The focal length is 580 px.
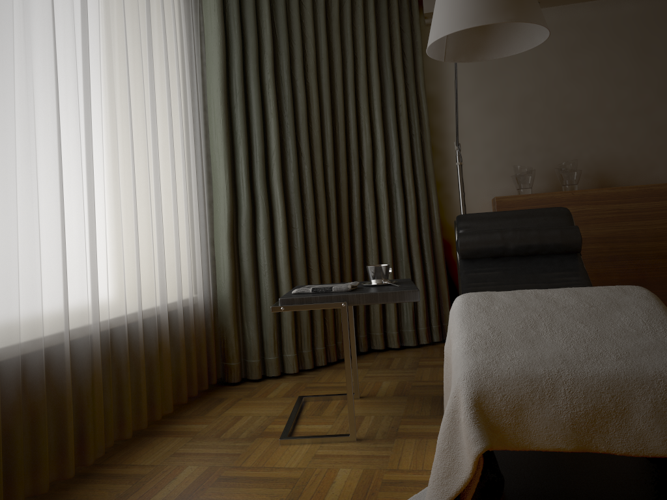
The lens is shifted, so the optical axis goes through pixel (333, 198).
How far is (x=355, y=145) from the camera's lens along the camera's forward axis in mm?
3516

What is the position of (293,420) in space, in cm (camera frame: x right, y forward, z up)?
(-16, 226, -88)

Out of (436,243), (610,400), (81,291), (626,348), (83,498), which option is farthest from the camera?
(436,243)

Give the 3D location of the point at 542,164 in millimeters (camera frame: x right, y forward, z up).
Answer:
(1398, 3853, 227)

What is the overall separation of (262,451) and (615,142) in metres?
3.00

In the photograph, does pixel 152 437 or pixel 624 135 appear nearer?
pixel 152 437

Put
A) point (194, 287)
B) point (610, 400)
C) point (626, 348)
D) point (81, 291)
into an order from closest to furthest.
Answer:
point (610, 400) → point (626, 348) → point (81, 291) → point (194, 287)

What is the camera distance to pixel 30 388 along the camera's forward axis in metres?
1.71

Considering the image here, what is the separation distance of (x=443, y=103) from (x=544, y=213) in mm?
1369

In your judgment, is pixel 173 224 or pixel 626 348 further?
pixel 173 224

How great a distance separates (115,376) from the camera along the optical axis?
214 centimetres

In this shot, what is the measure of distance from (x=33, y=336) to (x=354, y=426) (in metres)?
1.10

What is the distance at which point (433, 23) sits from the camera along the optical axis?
2135 mm

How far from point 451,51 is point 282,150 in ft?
3.98

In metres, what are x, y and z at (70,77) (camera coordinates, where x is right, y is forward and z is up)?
(-0.91, 1.99, 0.42)

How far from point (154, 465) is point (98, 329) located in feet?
1.64

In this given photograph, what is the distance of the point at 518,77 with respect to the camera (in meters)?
3.91

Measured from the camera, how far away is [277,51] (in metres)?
3.26

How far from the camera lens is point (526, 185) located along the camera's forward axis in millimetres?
3556

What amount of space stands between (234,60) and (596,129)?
239 cm

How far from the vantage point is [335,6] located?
11.5 ft

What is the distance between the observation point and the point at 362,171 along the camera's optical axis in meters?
3.57
